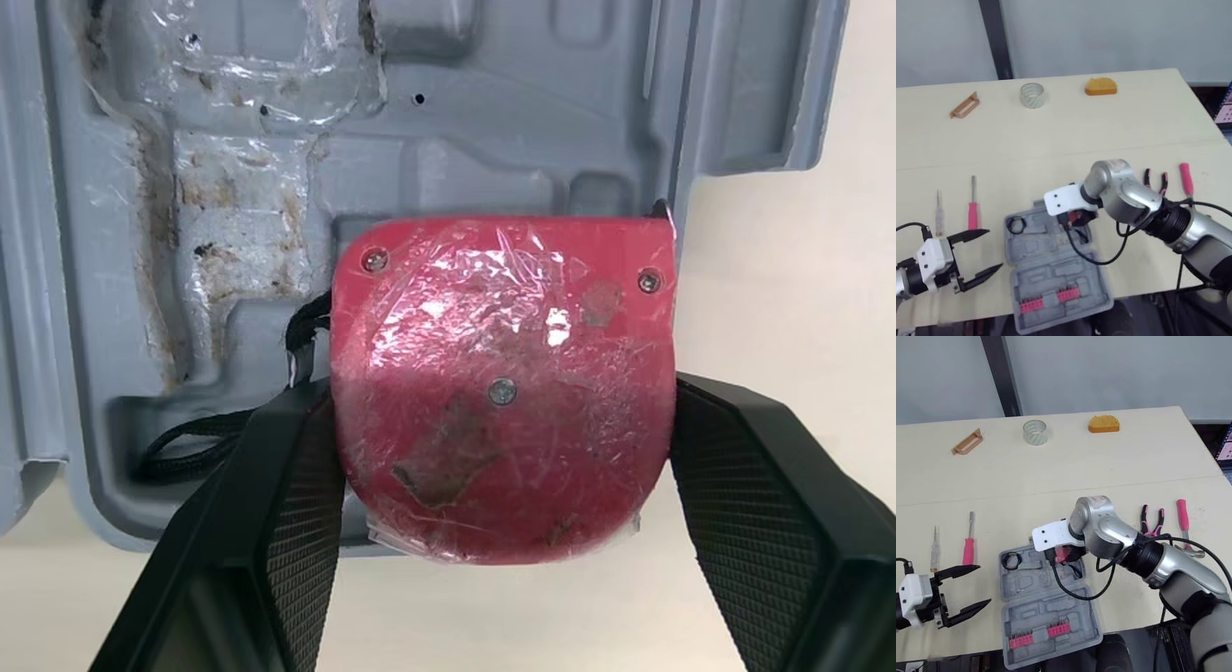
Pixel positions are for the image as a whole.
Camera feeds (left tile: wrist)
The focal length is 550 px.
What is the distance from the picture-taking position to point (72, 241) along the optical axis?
0.101m

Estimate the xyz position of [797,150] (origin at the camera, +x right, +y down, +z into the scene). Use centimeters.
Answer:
(6.2, -3.4, 9.8)

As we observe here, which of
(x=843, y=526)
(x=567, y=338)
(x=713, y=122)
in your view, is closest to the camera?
(x=843, y=526)

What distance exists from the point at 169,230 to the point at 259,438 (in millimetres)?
58

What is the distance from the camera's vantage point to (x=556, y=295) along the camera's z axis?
8.8 cm

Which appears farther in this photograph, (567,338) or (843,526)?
(567,338)

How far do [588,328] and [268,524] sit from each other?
55 millimetres

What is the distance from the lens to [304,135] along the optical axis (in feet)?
0.370

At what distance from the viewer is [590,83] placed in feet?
0.387

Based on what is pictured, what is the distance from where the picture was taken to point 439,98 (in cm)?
11.3

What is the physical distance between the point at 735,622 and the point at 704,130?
0.297 ft

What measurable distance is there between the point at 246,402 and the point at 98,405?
29mm

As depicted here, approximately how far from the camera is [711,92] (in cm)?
10.9

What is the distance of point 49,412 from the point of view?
4.35 inches

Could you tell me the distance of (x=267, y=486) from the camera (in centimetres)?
6.5

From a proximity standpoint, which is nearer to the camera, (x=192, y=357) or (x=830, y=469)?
(x=830, y=469)

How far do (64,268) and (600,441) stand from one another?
10.1 centimetres

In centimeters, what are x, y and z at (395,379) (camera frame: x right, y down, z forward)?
(-0.9, 0.6, 8.7)

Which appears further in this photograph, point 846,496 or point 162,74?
point 162,74

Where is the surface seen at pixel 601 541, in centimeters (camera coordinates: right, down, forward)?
(2.4, 3.3, 8.9)

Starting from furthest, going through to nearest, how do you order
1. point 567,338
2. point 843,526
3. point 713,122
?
point 713,122, point 567,338, point 843,526

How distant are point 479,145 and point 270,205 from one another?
0.045 metres

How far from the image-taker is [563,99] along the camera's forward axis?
0.386ft
